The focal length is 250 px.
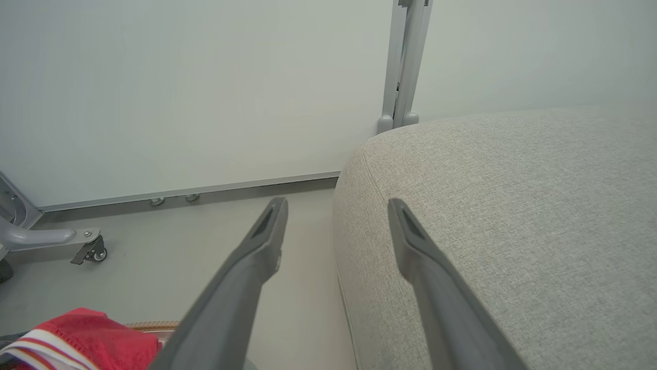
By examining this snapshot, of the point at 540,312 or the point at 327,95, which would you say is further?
the point at 327,95

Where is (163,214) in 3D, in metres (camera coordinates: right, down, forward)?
(-0.471, 0.085, 0.712)

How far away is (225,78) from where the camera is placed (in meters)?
0.520

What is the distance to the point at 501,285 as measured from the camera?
17.3 centimetres

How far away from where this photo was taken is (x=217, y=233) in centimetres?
65.5

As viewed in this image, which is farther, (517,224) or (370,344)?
(370,344)

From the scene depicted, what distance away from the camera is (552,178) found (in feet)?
0.767

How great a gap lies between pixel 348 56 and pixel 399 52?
0.369 ft

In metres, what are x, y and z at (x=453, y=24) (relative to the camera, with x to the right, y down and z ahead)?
(0.267, -0.340, 0.522)

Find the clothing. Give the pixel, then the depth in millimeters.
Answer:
(87, 329), 227 millimeters

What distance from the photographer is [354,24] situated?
0.496 meters

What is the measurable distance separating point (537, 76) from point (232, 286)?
0.848m

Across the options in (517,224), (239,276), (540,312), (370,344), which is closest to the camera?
(239,276)

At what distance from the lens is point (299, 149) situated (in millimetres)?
653

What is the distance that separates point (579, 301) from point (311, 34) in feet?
1.784

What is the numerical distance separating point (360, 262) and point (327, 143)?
1.411ft

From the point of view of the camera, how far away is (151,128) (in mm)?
559

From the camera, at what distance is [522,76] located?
2.026ft
